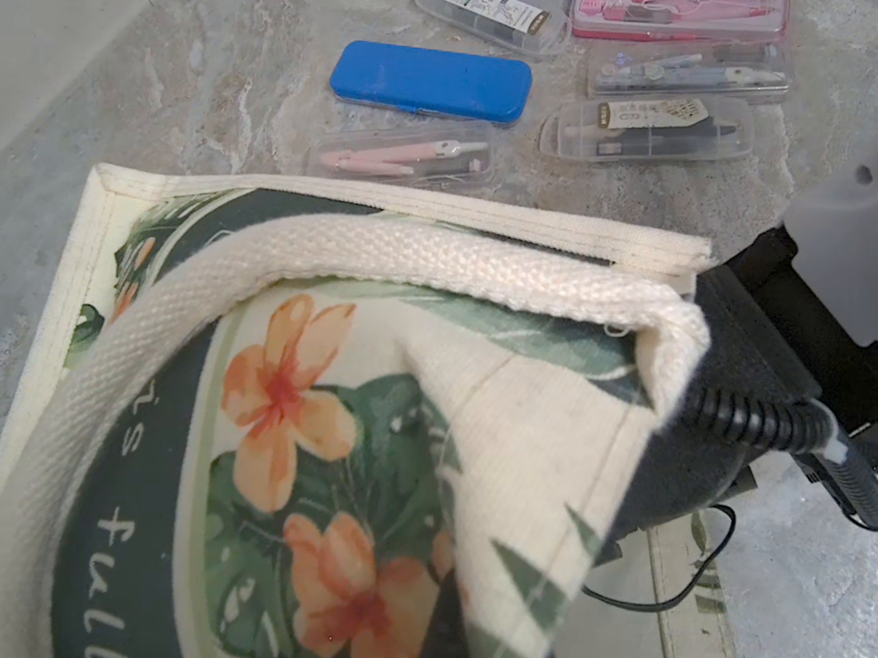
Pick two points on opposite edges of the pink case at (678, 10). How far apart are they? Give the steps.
Real size ≈ 15.9 cm
Edge pixels: (573, 6), (788, 16)
Size in pixels = √((788 - 573)² + (16 - 6)²) = 215 px
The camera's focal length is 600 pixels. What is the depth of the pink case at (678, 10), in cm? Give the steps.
Distance = focal length · real size / size in pixels = 600 · 15.9 / 215 = 44.4 cm
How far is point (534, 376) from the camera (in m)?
0.090
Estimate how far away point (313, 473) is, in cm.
10.6
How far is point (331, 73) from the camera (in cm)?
49.2
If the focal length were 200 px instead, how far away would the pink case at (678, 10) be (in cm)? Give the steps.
Distance = focal length · real size / size in pixels = 200 · 15.9 / 215 = 14.8 cm
